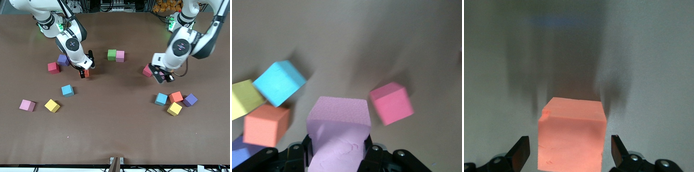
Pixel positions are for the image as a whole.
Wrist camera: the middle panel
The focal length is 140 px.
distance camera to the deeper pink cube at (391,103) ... 26.8 centimeters.
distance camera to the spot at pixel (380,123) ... 34.5 centimeters.
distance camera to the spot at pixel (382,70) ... 31.2 centimeters.
